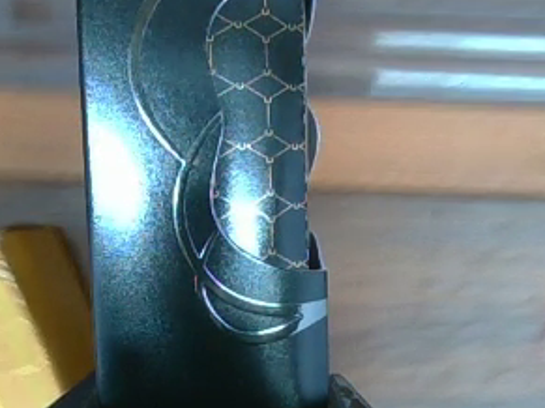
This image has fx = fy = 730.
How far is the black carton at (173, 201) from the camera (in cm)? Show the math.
Real size ~ 3.5 cm
Opposite edges: (90, 204), (305, 197)
Size in pixels = sqrt((305 - 90)**2 + (204 - 197)**2) = 215 px
Depth = focal length * real size / size in pixels = 730 * 3.5 / 215 = 11.9 cm
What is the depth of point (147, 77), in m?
0.117
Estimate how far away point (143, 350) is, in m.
0.121
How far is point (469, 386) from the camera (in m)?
0.193
